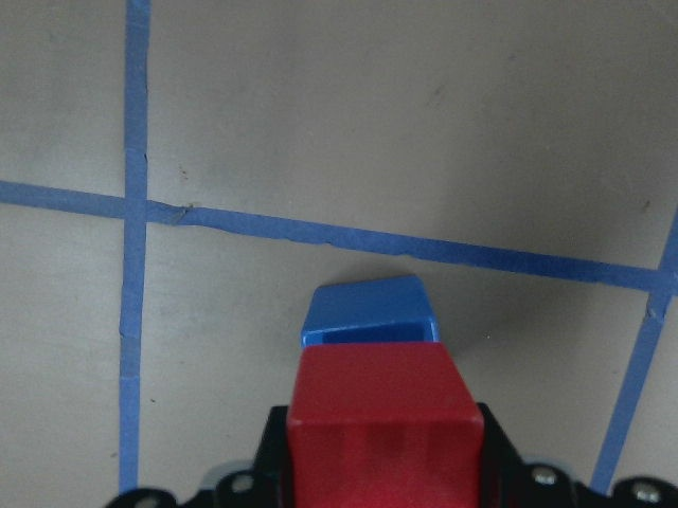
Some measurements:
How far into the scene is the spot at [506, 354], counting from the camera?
The camera is 0.230 metres from the spot at [506, 354].

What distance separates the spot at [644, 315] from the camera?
The spot at [644, 315] sits about 0.222 metres away.

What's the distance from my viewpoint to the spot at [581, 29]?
Estimated at 0.193 metres.

